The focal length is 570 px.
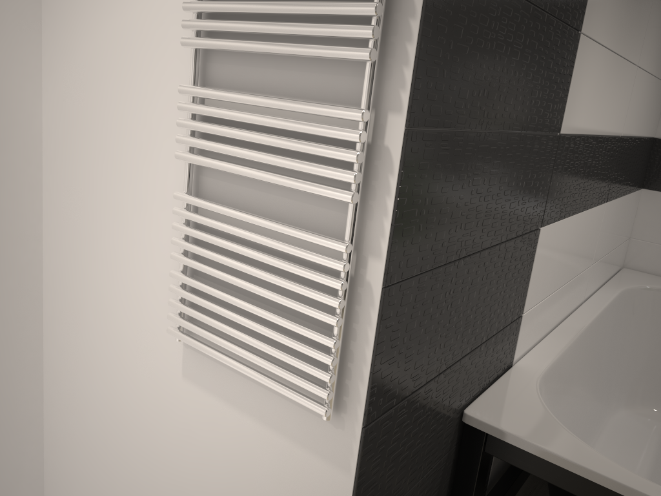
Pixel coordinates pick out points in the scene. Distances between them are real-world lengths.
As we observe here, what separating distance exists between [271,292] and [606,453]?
2.13m

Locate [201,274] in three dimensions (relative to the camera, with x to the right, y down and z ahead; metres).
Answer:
(-0.30, 0.10, 1.31)

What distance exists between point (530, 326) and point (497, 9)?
1.13 m

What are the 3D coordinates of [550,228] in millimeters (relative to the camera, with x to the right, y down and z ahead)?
(697, -3, 1808)

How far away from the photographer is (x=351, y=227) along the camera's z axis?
3.29ft

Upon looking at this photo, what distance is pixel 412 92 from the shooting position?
3.06ft

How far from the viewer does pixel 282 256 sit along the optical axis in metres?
1.15

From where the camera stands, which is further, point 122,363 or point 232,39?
point 122,363

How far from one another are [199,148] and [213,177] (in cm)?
8

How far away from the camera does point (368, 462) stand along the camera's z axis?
113 cm

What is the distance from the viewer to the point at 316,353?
106cm

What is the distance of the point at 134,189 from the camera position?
1423 millimetres

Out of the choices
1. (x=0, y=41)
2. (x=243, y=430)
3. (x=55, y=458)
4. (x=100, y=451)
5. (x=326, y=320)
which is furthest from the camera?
(x=55, y=458)

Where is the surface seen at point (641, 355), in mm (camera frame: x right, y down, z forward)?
(1605, 651, 2949)

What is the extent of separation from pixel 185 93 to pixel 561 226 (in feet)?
4.35

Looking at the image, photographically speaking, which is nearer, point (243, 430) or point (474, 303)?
point (243, 430)

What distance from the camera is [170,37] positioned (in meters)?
1.27

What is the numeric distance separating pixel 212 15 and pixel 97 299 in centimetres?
86

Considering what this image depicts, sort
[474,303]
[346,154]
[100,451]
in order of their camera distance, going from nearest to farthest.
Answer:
[346,154] → [474,303] → [100,451]

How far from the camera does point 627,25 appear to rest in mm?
1998

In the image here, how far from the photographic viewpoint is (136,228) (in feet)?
4.72

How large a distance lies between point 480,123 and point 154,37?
2.47ft
